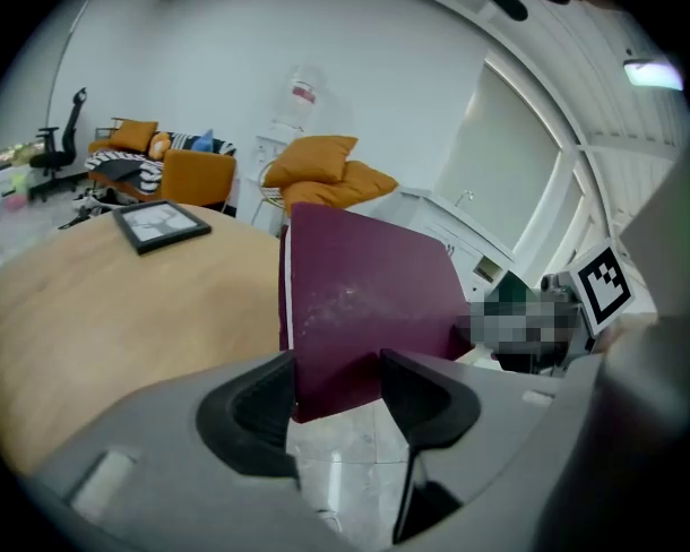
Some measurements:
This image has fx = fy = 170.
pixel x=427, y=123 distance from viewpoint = 37.9 in
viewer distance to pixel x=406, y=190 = 41.8 in
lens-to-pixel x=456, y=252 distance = 38.5 in
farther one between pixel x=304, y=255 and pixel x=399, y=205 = pixel x=399, y=205
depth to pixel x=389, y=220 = 50.4 in
